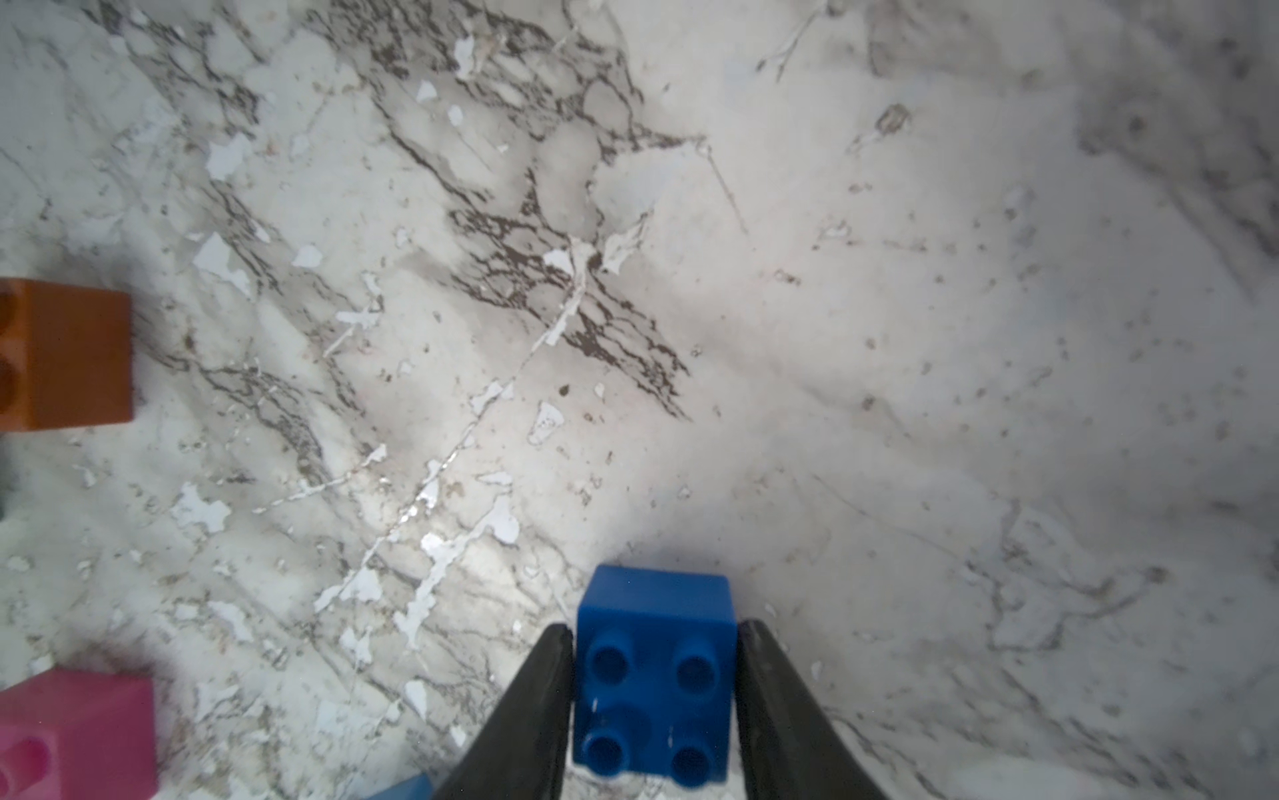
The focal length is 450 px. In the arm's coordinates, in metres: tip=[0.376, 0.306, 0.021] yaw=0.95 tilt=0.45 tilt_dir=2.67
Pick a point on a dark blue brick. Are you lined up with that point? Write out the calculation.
Dark blue brick: pixel (654, 691)
Where the gripper would land: (645, 654)
Error right in the picture ≈ 0.003 m
Error up in the picture ≈ 0.000 m
Picture right, in the arm's axes = (cos(yaw), sin(yaw)) = (cos(0.95), sin(0.95)) = (0.582, 0.813)
Picture up, in the arm's axes = (-sin(yaw), cos(yaw)) = (-0.813, 0.582)
Move = error right × picture right + error up × picture up = 0.003 × (0.582, 0.813) + 0.000 × (-0.813, 0.582) = (0.002, 0.002) m
Target = tip + move = (0.376, 0.306) + (0.002, 0.002) = (0.378, 0.308) m
Distance to move = √(0.002² + 0.002²) = 0.003 m
Lined up (within 0.02 m)? 0.003 < 0.02, so yes
